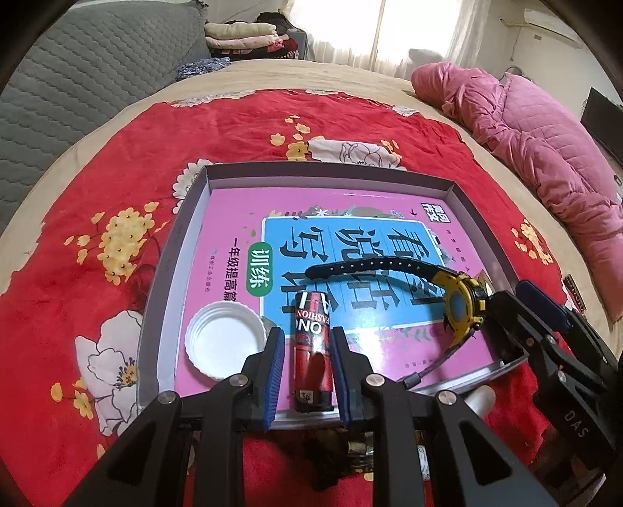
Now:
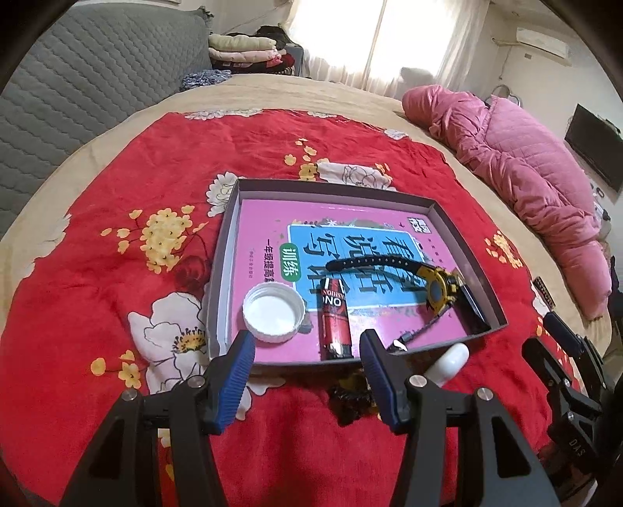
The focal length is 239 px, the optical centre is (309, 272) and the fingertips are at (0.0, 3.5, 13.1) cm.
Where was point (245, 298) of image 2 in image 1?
[190, 323]
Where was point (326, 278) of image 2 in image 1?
[305, 291]
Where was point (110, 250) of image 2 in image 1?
[71, 260]
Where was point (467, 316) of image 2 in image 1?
[497, 339]
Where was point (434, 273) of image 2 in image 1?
[456, 281]
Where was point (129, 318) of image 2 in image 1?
[76, 343]
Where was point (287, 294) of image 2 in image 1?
[247, 316]
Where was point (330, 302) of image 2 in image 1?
[305, 327]
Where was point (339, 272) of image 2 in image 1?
[325, 280]
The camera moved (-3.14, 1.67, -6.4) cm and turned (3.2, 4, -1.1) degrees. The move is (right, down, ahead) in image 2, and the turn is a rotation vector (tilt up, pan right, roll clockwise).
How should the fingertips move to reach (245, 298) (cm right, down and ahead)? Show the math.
Match in image 1: (190, 323)
Lens distortion: too large to triangulate
Depth ≈ 18.9 cm
Right of the camera = (x − centre x) × depth ÷ focal length = (245 − 309) × 18.9 ÷ 239 = -5.1 cm
Down from the camera = (y − centre y) × depth ÷ focal length = (298 − 272) × 18.9 ÷ 239 = 2.1 cm
From the fingertips = (right, down, depth) − fingertips = (-5.1, 2.1, 18.9) − (0.0, 3.5, 13.1) = (-5.1, -1.4, 5.8) cm
Between the fingers? no
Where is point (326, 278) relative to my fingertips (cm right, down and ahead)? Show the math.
Match in image 1: (305, 291)
Lens distortion: small
Without the rotation = (305, 291) rotated by (-3.2, -4, 1.1) degrees = (288, 304)
Disparity in x = 288 − 326 = -38 px
Pixels from centre = 288 − 309 = -21 px
Depth = (focal length × move right − pixels from centre × move ahead) ÷ disparity = (239 × (-3.14) − (-21) × (-6.4)) ÷ (-38) = (-750.46 − 134.4) ÷ (-38) = -884.86 ÷ (-38) = 23.3 cm
Right of the camera = (x − centre x) × depth ÷ focal length = (326 − 309) × 23.3 ÷ 239 = 1.7 cm
Down from the camera = (y − centre y) × depth ÷ focal length = (278 − 272) × 23.3 ÷ 239 = 0.6 cm
From the fingertips = (right, down, depth) − fingertips = (1.7, 0.6, 23.3) − (0.0, 3.5, 13.1) = (1.7, -2.9, 10.2) cm
Between the fingers? no
